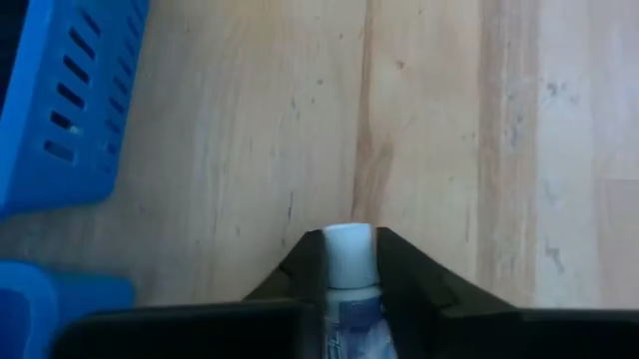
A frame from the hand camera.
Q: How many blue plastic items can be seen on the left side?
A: Two
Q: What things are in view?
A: A blue slotted basket, another blue plastic item, a tube or bottle with a white cap, and black gripper fingers are in view over a wooden surface.
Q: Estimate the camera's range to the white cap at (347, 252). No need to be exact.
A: 9cm
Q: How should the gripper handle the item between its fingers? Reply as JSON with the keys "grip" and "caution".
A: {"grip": "close both fingers evenly around the sides", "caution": "use gentle force so it is not crushed and does not slip"}
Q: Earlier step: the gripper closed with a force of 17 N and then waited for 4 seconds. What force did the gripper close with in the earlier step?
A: 17 N
